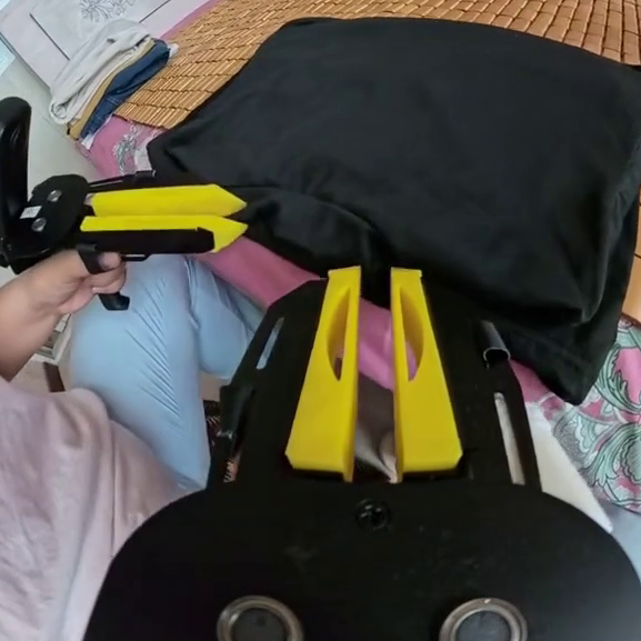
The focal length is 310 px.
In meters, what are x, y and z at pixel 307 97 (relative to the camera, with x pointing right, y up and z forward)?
(-0.022, 0.240, 0.288)

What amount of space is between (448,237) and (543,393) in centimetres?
12.1

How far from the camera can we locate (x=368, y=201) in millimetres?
219

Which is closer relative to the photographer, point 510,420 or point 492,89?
point 510,420

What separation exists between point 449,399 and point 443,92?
278 millimetres

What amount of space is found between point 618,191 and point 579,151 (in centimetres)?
4.4

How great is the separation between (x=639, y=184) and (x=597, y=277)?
10.7 cm

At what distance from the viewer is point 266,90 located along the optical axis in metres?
0.32

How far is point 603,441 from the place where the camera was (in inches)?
5.72

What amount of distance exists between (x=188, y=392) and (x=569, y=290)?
1.717 feet

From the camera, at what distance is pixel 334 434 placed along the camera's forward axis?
0.07 m

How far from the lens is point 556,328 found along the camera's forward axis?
0.470 ft

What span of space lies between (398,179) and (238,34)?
65.0cm

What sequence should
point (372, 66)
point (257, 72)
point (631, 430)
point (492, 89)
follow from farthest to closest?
point (257, 72)
point (372, 66)
point (492, 89)
point (631, 430)

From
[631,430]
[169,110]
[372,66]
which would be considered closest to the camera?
[631,430]

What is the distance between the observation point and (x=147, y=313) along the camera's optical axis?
1.484 ft

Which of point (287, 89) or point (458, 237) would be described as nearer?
point (458, 237)

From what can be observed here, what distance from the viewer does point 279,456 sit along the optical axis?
0.07m

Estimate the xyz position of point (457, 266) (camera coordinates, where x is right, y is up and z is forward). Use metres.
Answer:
(0.084, 0.032, 0.180)

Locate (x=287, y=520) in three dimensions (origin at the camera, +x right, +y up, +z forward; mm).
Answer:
(-7, -35, 50)

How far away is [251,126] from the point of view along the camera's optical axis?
0.31m

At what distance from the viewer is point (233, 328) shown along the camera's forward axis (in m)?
0.61

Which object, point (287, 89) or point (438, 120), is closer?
point (438, 120)
